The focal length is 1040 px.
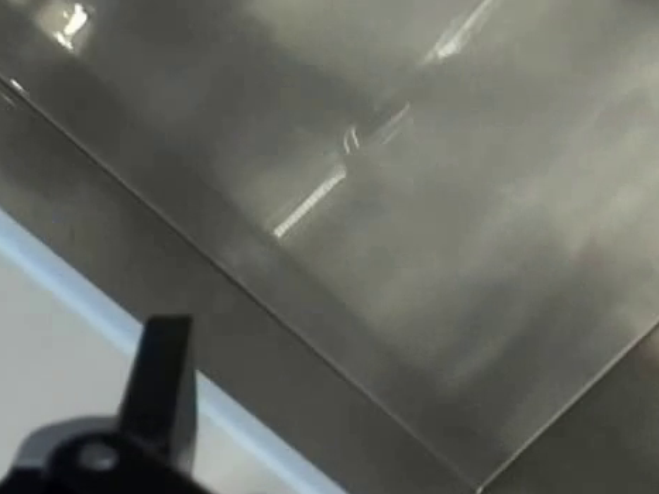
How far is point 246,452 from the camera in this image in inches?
11.34

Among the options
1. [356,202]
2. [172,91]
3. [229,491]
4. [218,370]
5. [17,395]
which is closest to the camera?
[17,395]

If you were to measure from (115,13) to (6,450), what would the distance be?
0.198 metres

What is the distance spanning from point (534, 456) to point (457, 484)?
3.9 centimetres

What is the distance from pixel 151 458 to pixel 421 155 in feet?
1.141

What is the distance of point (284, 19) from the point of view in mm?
420

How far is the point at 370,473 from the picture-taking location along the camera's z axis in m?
0.415

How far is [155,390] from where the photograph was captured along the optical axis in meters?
0.130

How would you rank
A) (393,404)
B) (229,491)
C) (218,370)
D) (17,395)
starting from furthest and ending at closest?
(393,404)
(218,370)
(229,491)
(17,395)

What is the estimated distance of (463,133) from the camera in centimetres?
45.1

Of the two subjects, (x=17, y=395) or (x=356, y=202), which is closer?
(x=17, y=395)

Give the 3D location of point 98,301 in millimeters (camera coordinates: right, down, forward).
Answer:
(-62, 15, 276)

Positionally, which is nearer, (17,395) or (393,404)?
(17,395)

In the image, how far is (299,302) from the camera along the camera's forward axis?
46.2 centimetres

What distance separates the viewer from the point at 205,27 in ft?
1.363

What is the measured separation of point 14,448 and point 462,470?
0.925 feet

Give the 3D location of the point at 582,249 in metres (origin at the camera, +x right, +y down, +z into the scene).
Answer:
(0.115, 0.001, 0.480)

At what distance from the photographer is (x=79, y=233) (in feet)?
1.105

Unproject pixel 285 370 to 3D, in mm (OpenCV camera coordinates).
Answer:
(-18, 51, 426)

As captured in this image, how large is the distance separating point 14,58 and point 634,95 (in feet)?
0.870

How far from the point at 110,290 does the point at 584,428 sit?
266mm

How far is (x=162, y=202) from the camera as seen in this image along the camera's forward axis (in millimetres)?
436

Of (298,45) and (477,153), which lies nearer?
(298,45)
